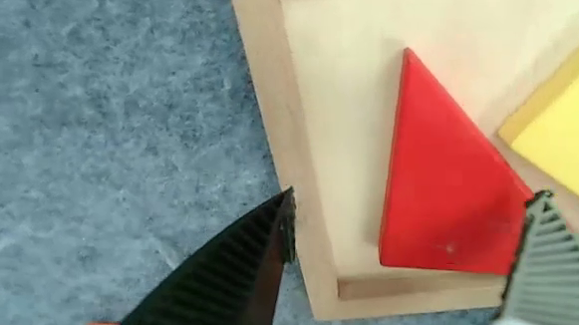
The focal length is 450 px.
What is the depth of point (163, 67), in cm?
12.4
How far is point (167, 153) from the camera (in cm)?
13.6
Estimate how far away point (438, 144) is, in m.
0.122
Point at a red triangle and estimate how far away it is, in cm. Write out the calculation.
Pixel: (438, 181)
Edge pixels: (390, 157), (516, 173)
Size in the image = √((516 − 390)² + (173 − 157)²) = 127 px
True size ≈ 3.5 cm
Distance = focal length × true size / size in the image = 450 × 3.5 / 127 = 12.4 cm
